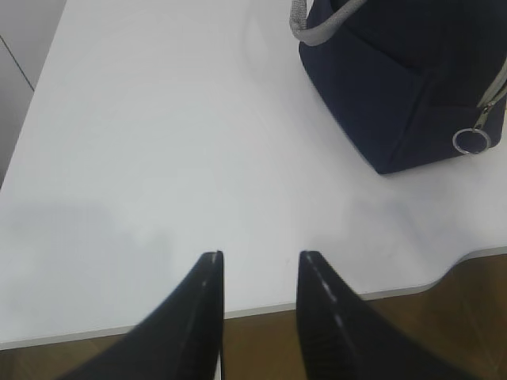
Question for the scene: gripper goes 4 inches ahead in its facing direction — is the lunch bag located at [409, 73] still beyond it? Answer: yes
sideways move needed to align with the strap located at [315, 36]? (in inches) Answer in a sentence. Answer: With respect to the gripper tips, the lateral displacement of the strap located at [315, 36] is 2.0 inches right.
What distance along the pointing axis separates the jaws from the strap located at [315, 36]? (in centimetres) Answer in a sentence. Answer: In the gripper's forward direction, the gap from the tips to the strap located at [315, 36] measures 27.9 centimetres.
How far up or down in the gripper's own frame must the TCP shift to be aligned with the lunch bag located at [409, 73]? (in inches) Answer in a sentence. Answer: For the arm to point straight at the lunch bag located at [409, 73], its up/down shift in the end effector's frame is 1.6 inches up.
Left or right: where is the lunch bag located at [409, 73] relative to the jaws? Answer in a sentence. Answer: Relative to the end effector, the lunch bag located at [409, 73] falls on the right.
